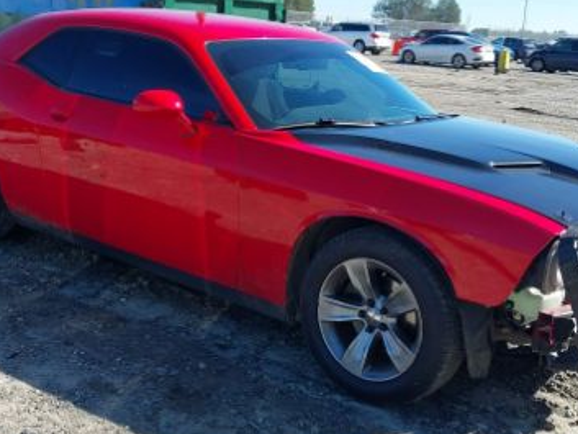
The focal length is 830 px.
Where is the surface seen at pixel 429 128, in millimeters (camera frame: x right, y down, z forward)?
(745, -467, 4377)

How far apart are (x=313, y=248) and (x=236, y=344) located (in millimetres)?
750

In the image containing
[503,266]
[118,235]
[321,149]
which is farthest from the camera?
[118,235]

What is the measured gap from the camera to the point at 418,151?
12.6 feet

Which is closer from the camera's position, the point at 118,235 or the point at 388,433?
the point at 388,433

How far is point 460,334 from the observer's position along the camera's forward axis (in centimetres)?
337

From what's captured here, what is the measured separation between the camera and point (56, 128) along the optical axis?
188 inches

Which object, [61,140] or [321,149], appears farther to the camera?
[61,140]

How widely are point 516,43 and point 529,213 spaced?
45.2 meters

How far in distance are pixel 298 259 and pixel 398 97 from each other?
150cm

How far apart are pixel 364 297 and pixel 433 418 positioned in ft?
1.99

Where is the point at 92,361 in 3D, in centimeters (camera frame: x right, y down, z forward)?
(-94, 69, 403)

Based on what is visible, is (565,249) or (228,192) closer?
(565,249)

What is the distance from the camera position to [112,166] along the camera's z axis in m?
4.48

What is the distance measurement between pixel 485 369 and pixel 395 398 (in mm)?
417

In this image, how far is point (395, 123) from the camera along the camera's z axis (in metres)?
4.44

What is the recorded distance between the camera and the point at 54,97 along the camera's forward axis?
16.0 ft

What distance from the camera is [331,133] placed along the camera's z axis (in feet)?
13.3

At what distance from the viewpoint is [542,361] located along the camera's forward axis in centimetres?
335

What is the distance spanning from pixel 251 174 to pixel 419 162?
0.79 meters

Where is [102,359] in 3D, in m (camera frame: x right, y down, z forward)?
(-0.90, 0.69, 4.05)

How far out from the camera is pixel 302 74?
457cm

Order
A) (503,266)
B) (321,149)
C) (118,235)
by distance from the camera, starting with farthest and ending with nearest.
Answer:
(118,235) > (321,149) > (503,266)
